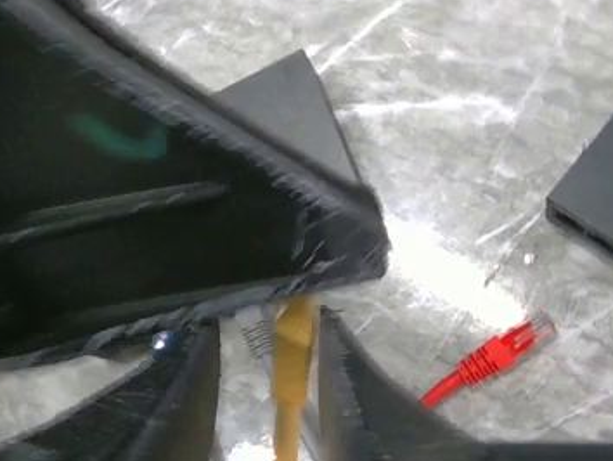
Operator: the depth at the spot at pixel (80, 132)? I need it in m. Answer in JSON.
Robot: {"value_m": 0.124}
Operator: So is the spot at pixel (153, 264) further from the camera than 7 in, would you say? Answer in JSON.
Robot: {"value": false}
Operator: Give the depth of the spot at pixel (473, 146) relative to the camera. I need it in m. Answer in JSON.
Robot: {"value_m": 0.323}
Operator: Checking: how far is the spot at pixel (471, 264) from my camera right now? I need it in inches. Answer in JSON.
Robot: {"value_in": 12.0}
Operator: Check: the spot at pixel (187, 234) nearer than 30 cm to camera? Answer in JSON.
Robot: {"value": true}
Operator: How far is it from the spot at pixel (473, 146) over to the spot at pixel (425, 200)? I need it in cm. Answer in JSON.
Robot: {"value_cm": 3.4}
